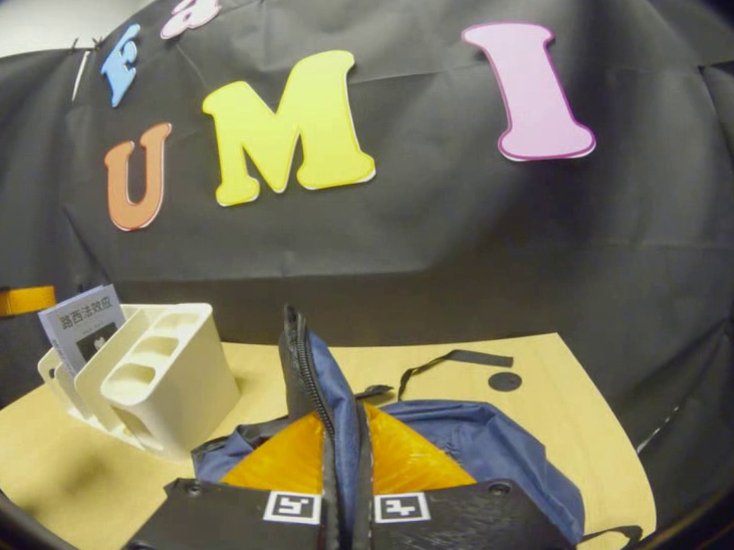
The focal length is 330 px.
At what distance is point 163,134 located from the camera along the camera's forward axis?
64.6 cm

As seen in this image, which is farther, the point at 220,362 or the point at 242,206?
the point at 242,206

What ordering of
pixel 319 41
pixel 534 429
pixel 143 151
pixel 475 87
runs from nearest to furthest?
1. pixel 534 429
2. pixel 475 87
3. pixel 319 41
4. pixel 143 151

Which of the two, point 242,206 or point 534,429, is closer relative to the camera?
point 534,429

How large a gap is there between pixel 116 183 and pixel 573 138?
42.91 inches

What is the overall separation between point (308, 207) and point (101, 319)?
1.481 ft

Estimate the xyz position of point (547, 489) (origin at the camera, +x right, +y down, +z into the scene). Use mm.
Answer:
(183, 231, 216)

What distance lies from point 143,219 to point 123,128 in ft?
1.153

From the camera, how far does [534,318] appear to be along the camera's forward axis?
566mm

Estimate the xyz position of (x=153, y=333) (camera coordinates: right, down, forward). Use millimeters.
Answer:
(-325, 99, 419)

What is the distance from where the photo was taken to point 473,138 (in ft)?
1.523

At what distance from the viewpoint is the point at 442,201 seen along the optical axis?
512mm

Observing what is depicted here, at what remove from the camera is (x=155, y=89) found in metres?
0.624

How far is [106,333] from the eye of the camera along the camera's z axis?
1.459 ft

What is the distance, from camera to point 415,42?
450 mm

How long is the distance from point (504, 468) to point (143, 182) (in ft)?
3.239

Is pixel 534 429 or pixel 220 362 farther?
pixel 220 362

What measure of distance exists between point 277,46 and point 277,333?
0.716 meters

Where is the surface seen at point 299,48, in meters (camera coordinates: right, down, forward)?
(-0.123, -0.523, 0.508)

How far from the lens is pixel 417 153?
0.502 m

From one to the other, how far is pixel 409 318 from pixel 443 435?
293 millimetres

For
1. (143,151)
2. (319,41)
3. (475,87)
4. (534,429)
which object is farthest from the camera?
(143,151)

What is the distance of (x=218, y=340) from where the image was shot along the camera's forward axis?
0.465 meters
